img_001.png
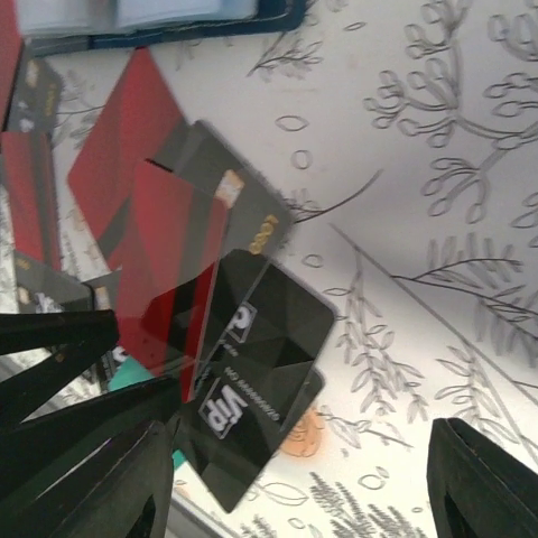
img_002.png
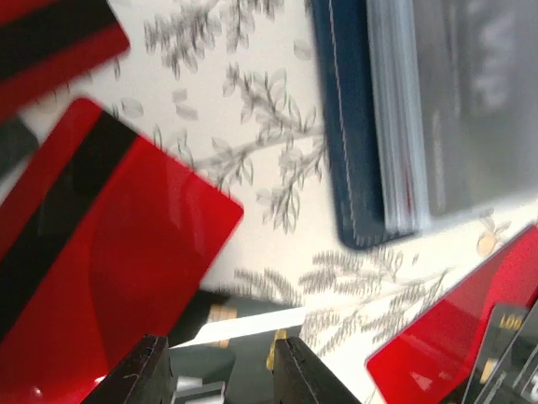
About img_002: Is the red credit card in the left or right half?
left
